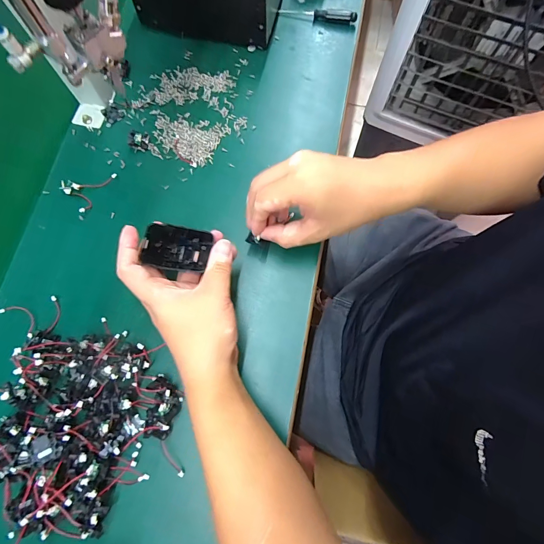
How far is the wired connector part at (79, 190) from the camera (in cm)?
40.6
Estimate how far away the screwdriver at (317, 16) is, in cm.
47.5
